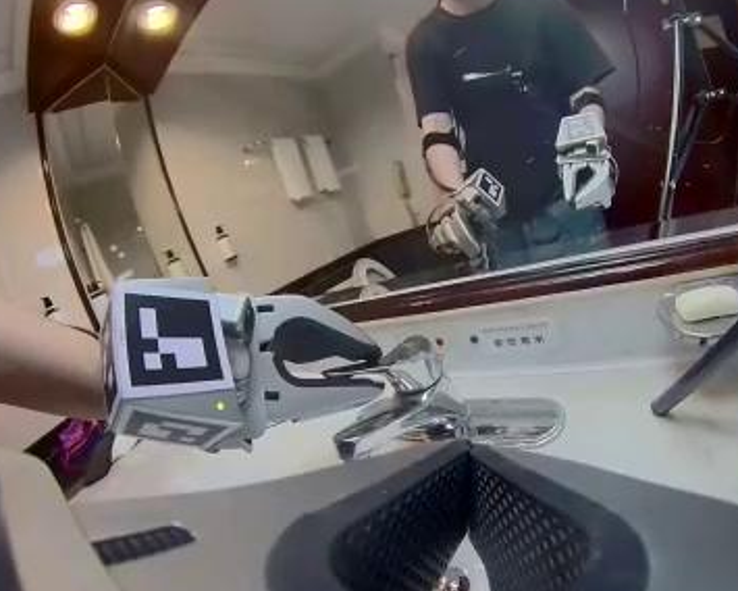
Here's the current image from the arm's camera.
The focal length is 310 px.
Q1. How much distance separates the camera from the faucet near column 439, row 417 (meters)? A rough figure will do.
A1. 0.31

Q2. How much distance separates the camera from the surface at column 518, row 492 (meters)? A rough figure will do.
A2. 0.07

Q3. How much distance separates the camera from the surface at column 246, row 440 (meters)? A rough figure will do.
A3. 0.21

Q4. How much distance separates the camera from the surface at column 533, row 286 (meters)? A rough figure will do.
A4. 0.30

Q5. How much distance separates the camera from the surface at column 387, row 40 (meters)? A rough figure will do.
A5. 1.62

